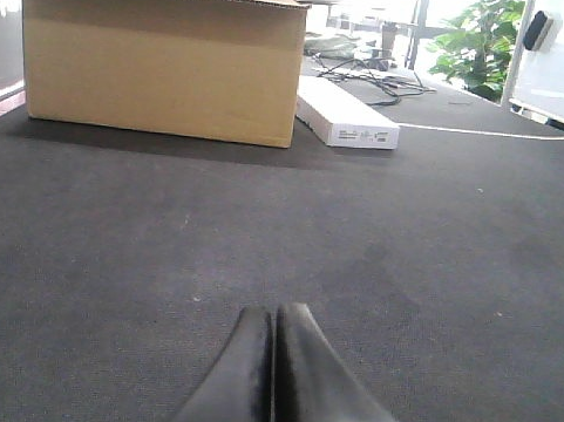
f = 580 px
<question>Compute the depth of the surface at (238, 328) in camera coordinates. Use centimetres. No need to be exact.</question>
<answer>about 11 centimetres</answer>
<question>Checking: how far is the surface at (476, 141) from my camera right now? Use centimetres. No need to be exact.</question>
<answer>about 127 centimetres</answer>
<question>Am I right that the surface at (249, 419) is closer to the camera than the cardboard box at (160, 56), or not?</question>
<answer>yes</answer>
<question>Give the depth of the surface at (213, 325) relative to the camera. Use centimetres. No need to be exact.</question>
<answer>about 46 centimetres</answer>
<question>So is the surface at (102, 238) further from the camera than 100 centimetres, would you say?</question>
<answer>no</answer>
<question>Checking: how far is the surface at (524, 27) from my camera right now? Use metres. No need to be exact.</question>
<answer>about 1.74 metres</answer>
